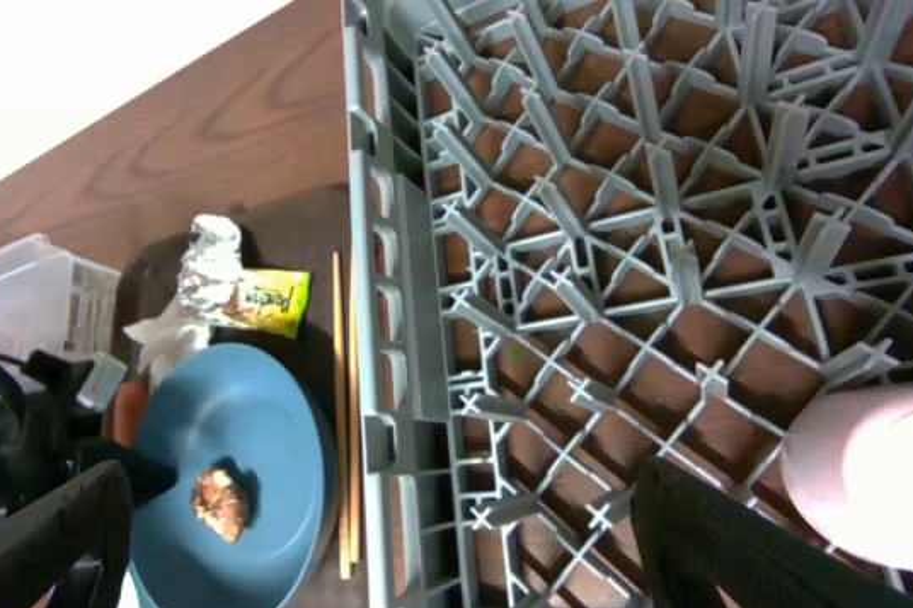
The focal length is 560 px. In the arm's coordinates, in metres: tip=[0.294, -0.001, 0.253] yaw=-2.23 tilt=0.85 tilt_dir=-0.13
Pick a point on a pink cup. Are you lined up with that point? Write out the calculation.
Pink cup: pixel (871, 469)
Where the gripper would land if lowered vertically: (617, 477)
Offset right in the image ~ 0.093 m
Offset up in the image ~ 0.006 m
Image right, in the arm's axes = (cos(yaw), sin(yaw)) = (cos(-2.23), sin(-2.23)) = (-0.612, -0.790)
Image up, in the arm's axes = (-sin(yaw), cos(yaw)) = (0.790, -0.612)
Move = offset right * image right + offset up * image up = 0.093 * (-0.612, -0.790) + 0.006 * (0.790, -0.612) = (-0.052, -0.077) m
New position = tip + move = (0.294, -0.001) + (-0.052, -0.077) = (0.242, -0.078) m
Distance to move = sqrt((-0.052)**2 + (-0.077)**2) = 0.093 m
Lined up (within 0.02 m)? 0.093 >= 0.02, so no
